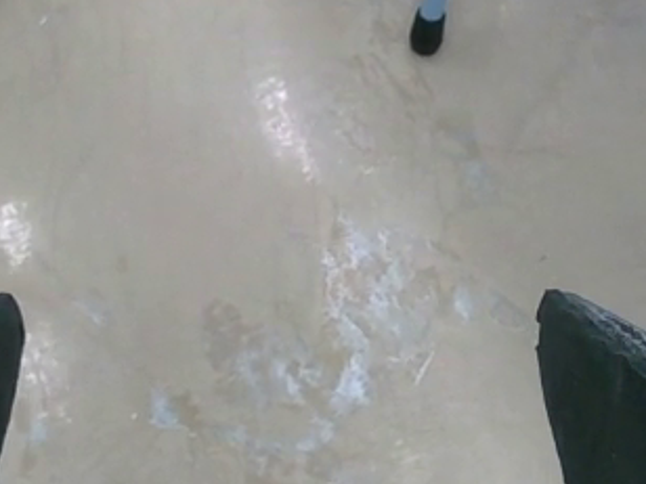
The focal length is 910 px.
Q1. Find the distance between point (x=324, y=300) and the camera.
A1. roughly 49.8 cm

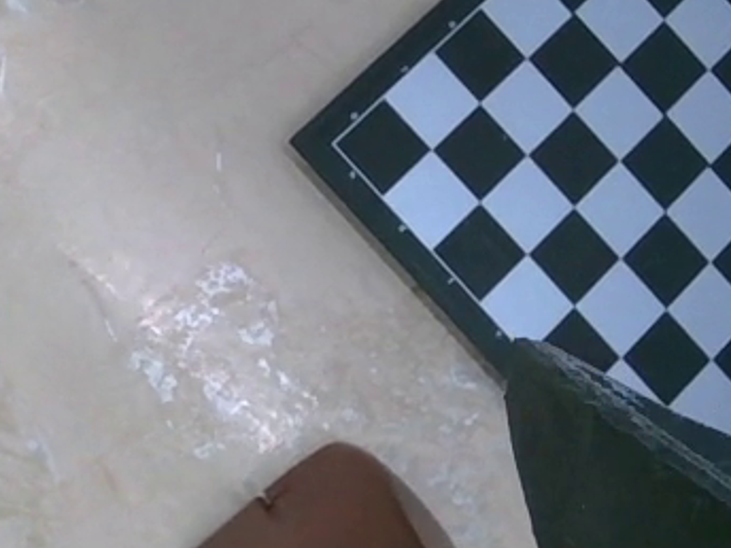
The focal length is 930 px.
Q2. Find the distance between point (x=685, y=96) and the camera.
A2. roughly 50.6 cm

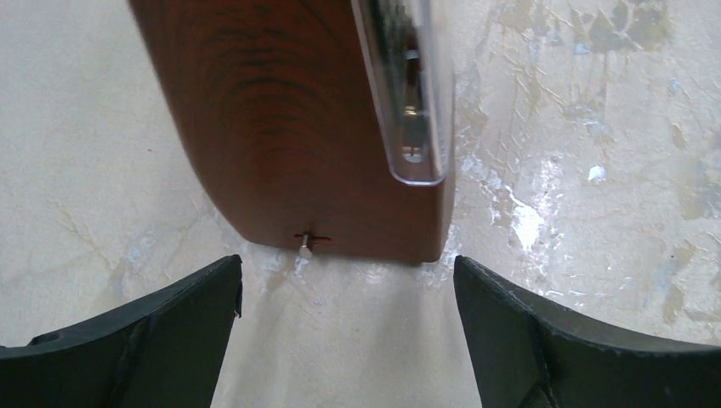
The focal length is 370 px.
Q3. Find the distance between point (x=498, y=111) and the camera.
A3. roughly 20.6 cm

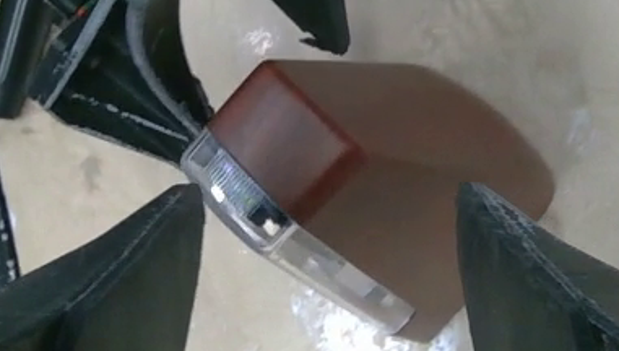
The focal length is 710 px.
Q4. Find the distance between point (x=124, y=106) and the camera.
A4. roughly 25.1 cm

